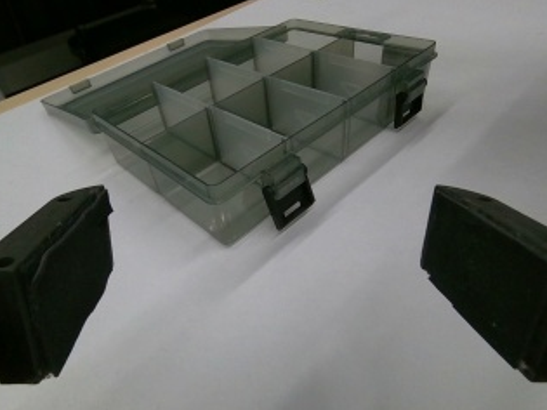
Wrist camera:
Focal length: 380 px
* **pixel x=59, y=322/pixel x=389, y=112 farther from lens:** pixel x=389, y=112
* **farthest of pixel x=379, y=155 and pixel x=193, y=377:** pixel x=379, y=155
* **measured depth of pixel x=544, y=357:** 70 millimetres
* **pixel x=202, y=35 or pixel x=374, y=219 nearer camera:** pixel x=374, y=219
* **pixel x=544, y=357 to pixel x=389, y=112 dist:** 206 millimetres
